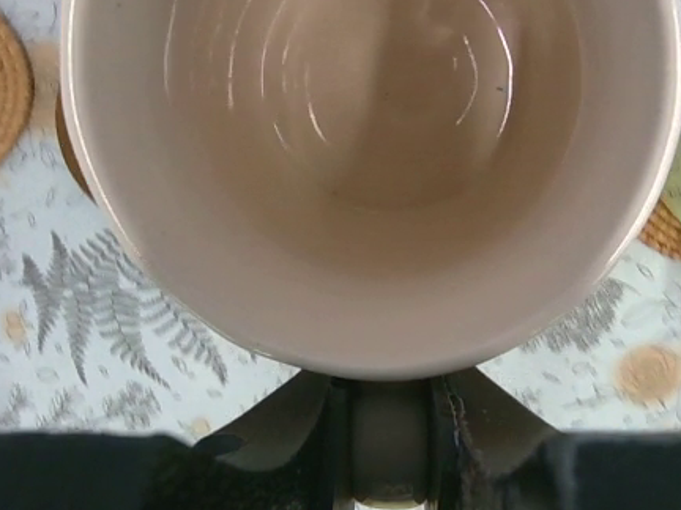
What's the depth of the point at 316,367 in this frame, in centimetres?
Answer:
Approx. 9.3 centimetres
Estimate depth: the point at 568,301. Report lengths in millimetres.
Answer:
Approx. 86 millimetres
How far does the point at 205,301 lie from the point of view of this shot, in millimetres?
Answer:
Approx. 92 millimetres
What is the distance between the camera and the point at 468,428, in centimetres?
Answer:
Approx. 7.9 centimetres
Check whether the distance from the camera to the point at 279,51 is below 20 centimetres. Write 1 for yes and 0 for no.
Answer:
1
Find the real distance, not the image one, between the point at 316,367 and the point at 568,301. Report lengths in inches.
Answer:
Approx. 1.5 inches
